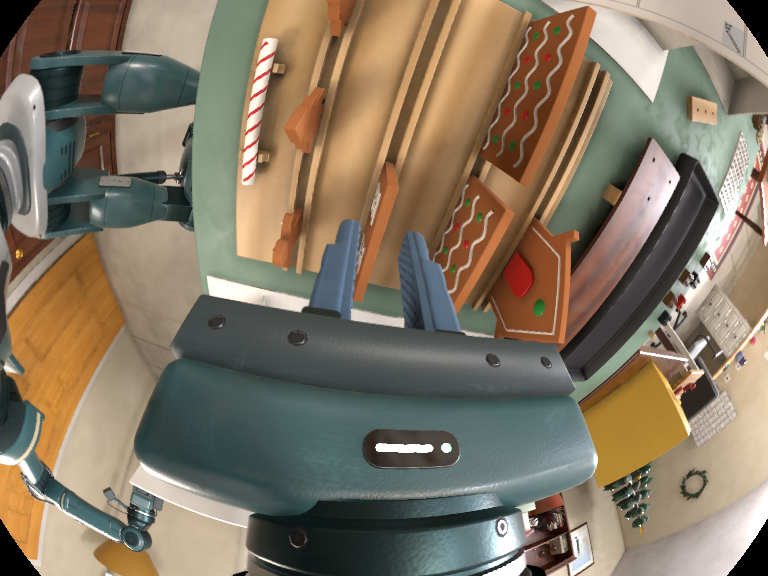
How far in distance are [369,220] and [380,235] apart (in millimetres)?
49

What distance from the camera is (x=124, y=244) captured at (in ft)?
3.320

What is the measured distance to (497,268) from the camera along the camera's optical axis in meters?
0.285

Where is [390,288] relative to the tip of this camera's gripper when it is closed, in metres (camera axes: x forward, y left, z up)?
(0.172, -0.010, -0.027)

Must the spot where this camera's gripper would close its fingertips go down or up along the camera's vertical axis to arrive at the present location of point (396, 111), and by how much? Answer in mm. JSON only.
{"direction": "up", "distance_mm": 114}

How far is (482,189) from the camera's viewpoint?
0.192m

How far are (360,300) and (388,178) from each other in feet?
0.335

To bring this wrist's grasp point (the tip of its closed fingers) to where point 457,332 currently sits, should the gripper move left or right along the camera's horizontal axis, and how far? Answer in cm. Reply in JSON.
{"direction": "right", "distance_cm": 2.7}

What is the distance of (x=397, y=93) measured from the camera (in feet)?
0.584

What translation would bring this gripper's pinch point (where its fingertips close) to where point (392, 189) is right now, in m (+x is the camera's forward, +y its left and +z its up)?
(0.015, -0.008, 0.037)

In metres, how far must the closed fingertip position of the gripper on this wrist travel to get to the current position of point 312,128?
0.107

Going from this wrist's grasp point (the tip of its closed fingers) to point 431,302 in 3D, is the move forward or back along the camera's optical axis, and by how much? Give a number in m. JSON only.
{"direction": "back", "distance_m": 0.050}

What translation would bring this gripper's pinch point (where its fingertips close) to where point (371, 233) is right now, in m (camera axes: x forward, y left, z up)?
(0.040, 0.007, 0.012)

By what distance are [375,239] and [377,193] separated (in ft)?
0.164

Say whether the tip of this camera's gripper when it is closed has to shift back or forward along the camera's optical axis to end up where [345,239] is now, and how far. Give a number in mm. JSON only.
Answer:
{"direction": "back", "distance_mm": 27}

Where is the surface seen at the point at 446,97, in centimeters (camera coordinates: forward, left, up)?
(18.0, -5.2, 15.7)

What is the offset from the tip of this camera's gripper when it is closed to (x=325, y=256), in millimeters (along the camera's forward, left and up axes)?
(-42, 22, -14)

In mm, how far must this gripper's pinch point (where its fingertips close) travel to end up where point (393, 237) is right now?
120

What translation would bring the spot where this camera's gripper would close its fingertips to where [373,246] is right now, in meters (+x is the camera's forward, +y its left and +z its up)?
(0.042, 0.005, 0.003)

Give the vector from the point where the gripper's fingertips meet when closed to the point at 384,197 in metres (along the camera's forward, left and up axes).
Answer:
(0.019, -0.003, 0.032)
